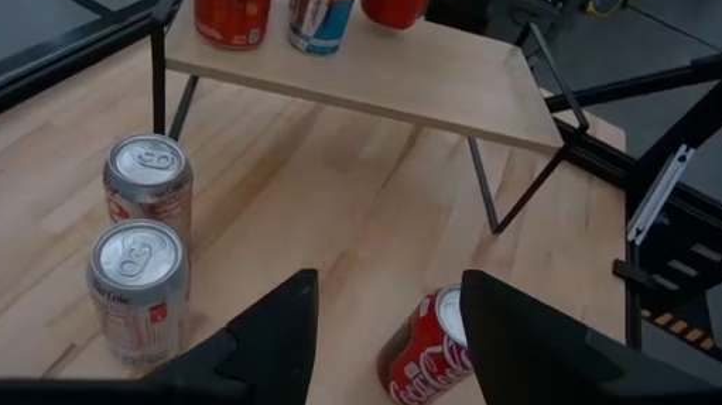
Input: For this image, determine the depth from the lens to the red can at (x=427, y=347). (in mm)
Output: 335 millimeters
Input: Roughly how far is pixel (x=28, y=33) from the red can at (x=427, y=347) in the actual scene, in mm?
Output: 2255 millimeters
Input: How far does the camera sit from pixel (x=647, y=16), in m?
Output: 3.993 meters
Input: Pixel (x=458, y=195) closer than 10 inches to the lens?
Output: no
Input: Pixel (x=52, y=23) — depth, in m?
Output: 1.953 meters
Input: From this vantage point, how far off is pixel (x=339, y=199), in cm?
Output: 53.9 centimeters
